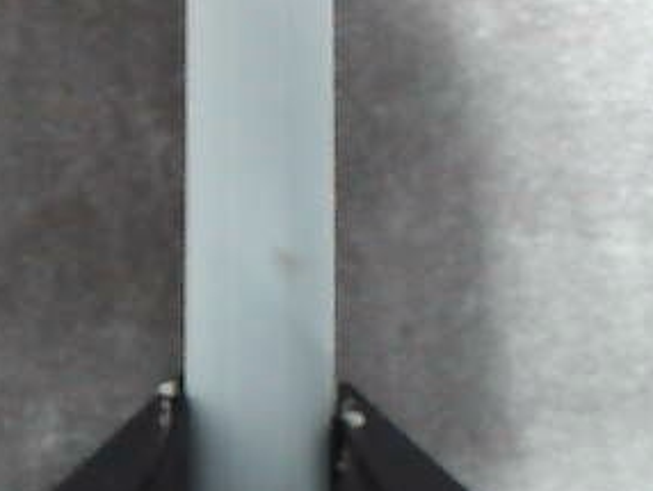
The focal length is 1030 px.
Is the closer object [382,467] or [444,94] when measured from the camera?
[382,467]

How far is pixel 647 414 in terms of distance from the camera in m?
0.16

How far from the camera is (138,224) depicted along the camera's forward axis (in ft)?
0.48

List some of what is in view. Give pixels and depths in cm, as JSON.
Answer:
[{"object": "flat grey handle", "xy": [256, 234], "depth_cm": 11.9}]

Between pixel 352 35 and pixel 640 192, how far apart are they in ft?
0.17

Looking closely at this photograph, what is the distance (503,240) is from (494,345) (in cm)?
1.6

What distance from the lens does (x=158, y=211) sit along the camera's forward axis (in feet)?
0.48

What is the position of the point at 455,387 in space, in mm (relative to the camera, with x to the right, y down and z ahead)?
(19, 21, 154)

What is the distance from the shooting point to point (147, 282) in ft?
0.48

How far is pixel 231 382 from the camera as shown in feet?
0.39

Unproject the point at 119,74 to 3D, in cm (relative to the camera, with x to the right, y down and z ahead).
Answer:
(-3.0, -2.5, 14.8)

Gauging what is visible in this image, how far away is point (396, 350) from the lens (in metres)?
0.15

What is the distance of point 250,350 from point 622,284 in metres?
0.07

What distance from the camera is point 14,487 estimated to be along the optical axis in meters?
0.14

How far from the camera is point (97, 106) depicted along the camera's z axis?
0.15 metres

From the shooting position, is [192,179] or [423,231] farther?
[423,231]

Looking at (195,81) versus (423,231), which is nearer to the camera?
(195,81)

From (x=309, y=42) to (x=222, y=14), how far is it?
10 millimetres
